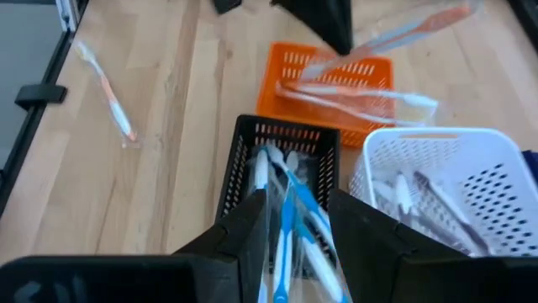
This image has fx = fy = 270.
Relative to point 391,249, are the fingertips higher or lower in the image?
Higher.

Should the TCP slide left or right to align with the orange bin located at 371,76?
Right.

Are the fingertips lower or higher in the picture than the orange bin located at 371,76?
Lower.

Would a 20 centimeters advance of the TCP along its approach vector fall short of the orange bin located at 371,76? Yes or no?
Yes.

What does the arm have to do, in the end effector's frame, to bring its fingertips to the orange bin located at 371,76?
Right 11.7 centimeters, up 2.6 centimeters, forward 25.9 centimeters.

